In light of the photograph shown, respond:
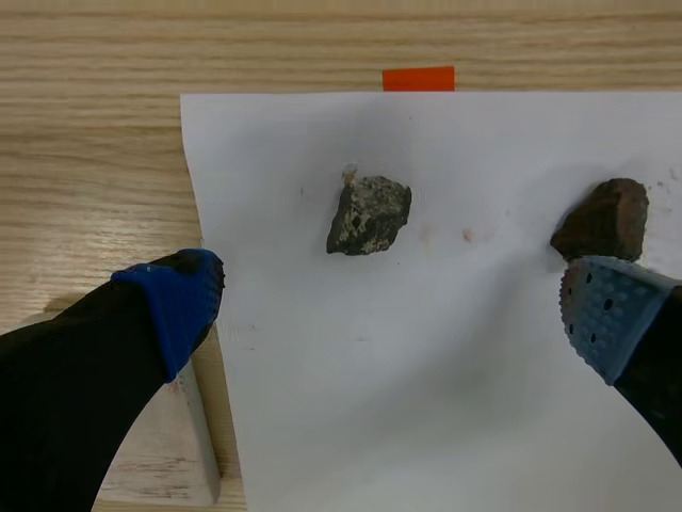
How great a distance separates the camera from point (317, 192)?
13.6 centimetres

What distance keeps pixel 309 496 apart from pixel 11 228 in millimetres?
173

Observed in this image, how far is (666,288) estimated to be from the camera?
0.074 meters

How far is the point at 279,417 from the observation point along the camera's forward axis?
0.598ft

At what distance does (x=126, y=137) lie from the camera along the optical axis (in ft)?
0.434

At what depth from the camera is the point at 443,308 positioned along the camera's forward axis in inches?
5.99

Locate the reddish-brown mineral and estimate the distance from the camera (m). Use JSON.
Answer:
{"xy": [605, 217], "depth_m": 0.119}

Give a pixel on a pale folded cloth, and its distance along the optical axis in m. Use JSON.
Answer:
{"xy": [160, 459], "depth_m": 0.180}

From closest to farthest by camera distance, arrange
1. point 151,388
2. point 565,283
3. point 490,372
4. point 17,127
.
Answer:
point 151,388 → point 565,283 → point 17,127 → point 490,372

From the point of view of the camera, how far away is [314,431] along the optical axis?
0.606ft

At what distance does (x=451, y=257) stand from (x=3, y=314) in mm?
177

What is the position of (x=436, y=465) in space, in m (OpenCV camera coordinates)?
(0.042, 0.092, 0.190)

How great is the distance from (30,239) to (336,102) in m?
0.122

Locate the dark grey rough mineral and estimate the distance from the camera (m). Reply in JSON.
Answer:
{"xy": [368, 212], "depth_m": 0.116}

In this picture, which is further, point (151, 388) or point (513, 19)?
point (513, 19)

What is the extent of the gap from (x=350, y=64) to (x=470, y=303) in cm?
8.9

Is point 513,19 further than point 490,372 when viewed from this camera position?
No

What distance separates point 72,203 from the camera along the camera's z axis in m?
0.143

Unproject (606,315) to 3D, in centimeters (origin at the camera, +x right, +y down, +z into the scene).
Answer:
(5.7, 1.1, 9.0)

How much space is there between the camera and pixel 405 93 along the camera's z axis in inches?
4.77

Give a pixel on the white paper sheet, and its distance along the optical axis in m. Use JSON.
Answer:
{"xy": [353, 404], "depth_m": 0.176}
